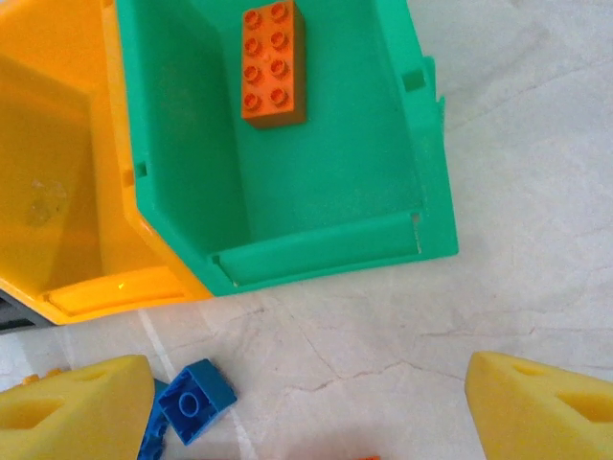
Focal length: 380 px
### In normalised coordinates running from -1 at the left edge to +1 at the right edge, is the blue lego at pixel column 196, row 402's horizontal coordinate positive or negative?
negative

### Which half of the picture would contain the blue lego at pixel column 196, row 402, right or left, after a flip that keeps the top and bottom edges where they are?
right

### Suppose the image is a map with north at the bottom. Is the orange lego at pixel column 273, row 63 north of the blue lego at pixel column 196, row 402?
no

